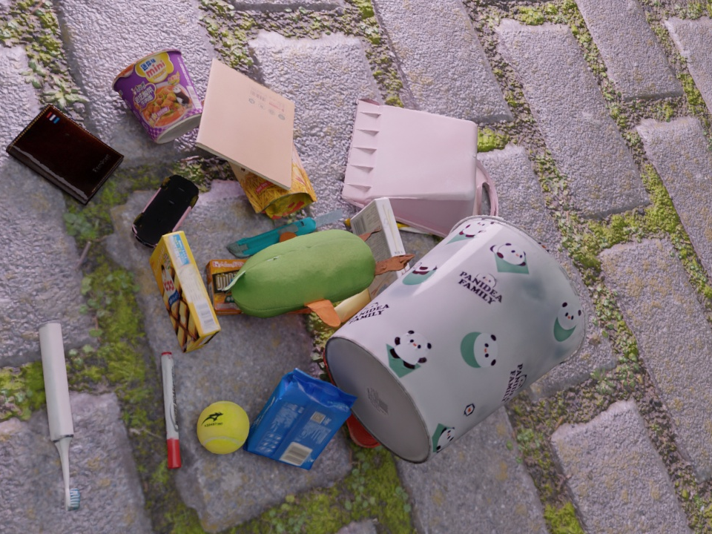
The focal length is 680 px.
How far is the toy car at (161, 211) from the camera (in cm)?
93.3
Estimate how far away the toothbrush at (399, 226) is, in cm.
110.2
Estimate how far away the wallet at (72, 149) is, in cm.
91.6
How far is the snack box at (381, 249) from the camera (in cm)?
100.7
